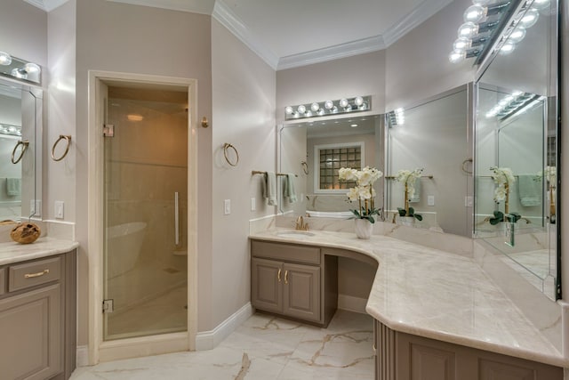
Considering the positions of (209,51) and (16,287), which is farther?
(209,51)

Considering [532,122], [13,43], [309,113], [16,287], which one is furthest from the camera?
[309,113]

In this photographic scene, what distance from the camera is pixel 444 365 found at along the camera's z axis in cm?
87

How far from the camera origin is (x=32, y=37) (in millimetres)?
1930

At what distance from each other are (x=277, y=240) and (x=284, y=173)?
35.2 inches

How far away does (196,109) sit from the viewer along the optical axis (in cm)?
202

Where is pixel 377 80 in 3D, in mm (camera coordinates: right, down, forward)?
(949, -1117, 2586)

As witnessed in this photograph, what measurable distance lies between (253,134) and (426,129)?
1.60 meters

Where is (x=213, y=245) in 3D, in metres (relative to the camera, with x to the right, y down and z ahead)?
(-0.58, 0.45, 2.08)

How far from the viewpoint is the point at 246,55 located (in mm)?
2518

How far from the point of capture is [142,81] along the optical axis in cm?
194

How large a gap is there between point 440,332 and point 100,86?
2.54m

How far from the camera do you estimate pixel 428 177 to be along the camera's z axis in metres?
2.10

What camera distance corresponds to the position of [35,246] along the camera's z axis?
5.70ft

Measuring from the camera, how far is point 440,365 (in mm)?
880

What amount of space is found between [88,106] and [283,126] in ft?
6.08

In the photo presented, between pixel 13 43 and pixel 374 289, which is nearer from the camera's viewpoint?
pixel 374 289

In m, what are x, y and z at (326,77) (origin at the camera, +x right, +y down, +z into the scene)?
(0.47, -1.24, 2.81)

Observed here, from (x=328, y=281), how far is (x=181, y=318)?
134cm

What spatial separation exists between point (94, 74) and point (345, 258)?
9.02 ft

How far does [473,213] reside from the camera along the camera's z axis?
1.68 meters

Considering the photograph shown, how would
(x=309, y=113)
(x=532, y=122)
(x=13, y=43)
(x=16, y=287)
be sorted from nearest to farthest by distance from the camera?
(x=532, y=122), (x=16, y=287), (x=13, y=43), (x=309, y=113)

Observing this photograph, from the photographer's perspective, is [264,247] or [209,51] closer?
[209,51]
